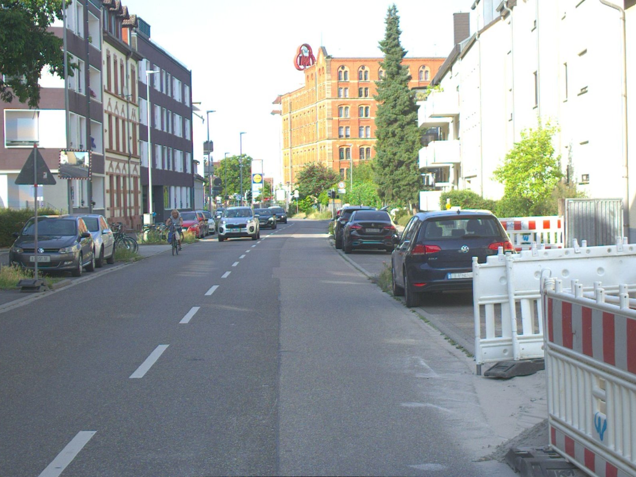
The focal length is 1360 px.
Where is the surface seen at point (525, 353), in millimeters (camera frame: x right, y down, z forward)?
(1874, 1028, 12330)

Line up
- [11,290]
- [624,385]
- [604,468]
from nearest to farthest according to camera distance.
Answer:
1. [624,385]
2. [604,468]
3. [11,290]

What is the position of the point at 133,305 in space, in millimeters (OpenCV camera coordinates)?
(-2935, 1060, 21597)

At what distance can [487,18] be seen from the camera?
7052 cm

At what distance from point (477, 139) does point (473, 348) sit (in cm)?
5856

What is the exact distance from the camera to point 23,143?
208 feet

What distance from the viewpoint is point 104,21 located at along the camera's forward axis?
247 feet

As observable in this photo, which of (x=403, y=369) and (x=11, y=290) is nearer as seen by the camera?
(x=403, y=369)

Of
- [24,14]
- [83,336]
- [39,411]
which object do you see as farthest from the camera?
[24,14]

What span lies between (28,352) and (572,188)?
28.2 metres

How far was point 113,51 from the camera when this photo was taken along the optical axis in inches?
2991

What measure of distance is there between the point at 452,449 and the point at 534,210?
125ft

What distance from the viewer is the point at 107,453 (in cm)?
860

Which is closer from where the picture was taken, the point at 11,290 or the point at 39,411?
the point at 39,411

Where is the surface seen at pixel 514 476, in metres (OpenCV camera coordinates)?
(1.14, 1.38, 7.96)

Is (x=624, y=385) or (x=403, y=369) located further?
(x=403, y=369)

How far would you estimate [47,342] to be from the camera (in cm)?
1602

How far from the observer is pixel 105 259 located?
115 feet

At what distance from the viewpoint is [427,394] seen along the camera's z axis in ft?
37.0

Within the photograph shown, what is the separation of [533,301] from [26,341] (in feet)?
22.1

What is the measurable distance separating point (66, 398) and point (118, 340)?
4940mm

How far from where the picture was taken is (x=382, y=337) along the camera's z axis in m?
16.2

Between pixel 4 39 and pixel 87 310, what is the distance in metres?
24.9
